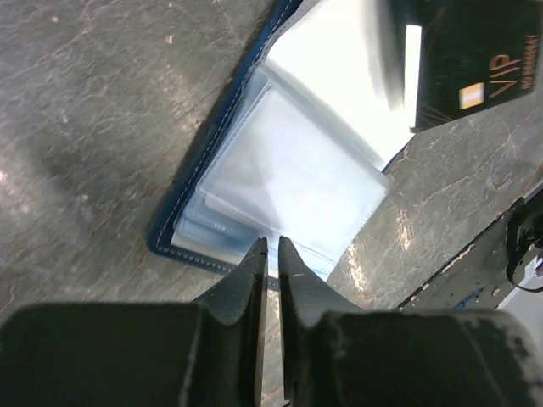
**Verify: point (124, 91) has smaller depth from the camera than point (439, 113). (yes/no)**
Yes.

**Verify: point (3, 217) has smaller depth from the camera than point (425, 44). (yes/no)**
Yes.

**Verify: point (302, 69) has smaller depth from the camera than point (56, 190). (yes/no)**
No.

